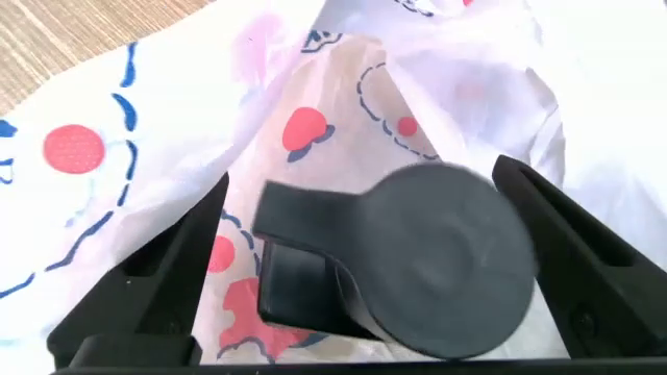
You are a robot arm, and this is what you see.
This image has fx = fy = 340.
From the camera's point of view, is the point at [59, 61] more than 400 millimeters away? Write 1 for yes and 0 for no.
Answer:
0
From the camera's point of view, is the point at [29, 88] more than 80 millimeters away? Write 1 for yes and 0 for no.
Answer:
1
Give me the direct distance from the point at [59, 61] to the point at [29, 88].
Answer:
22 millimeters
